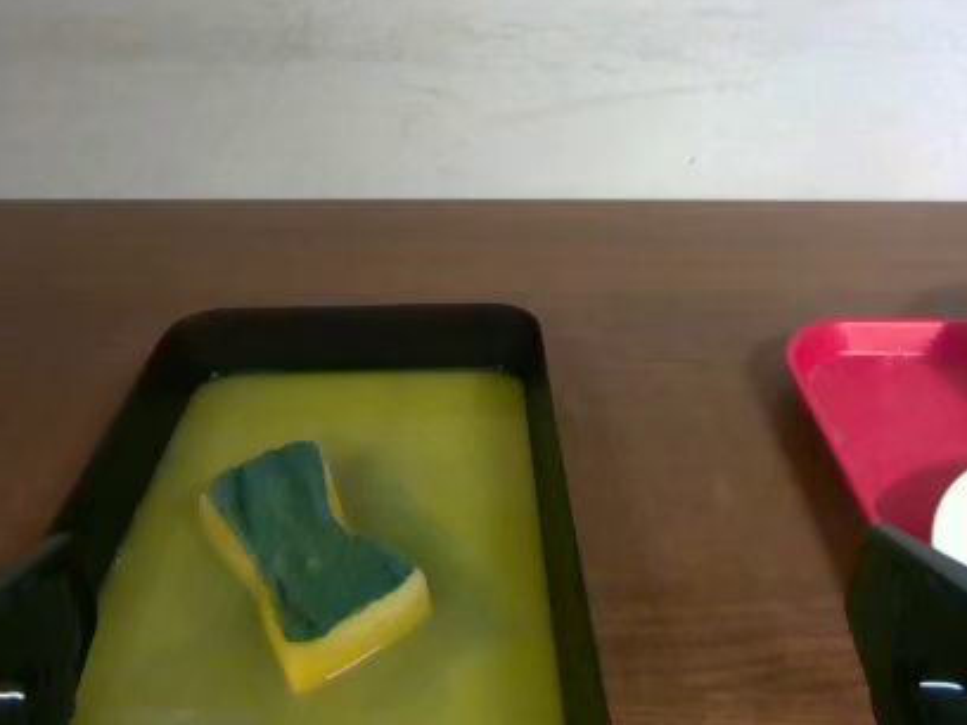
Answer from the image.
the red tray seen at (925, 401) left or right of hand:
right
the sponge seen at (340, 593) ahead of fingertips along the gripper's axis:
4.8 inches
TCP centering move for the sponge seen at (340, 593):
left: 1.8 inches, down: 5.2 inches
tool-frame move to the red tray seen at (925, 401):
right: 9.1 inches, down: 5.8 inches, forward: 10.2 inches
